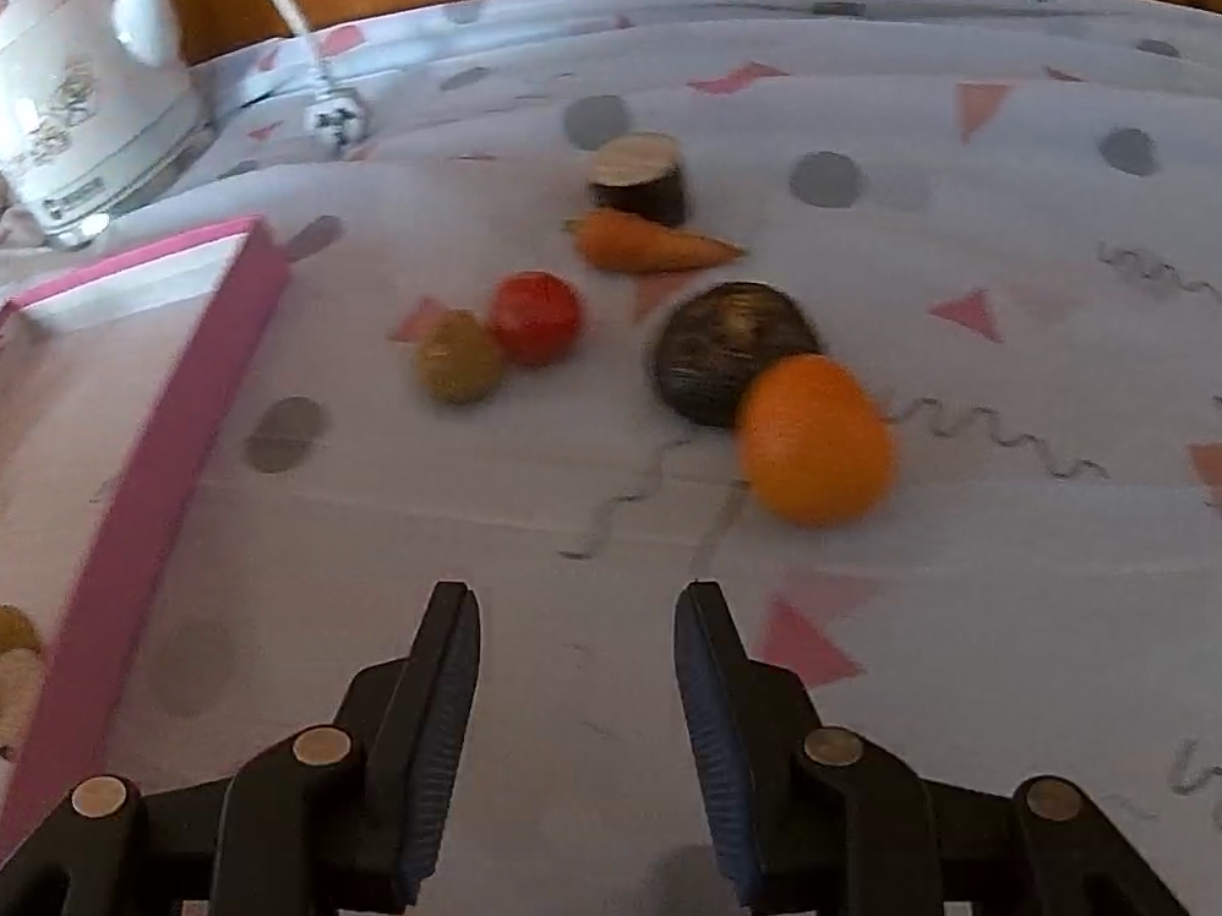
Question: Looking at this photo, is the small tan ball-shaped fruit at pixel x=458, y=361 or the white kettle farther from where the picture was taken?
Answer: the white kettle

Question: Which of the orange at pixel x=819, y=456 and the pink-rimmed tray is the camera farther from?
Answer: the pink-rimmed tray

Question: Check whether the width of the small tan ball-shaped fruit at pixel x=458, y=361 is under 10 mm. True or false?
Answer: false

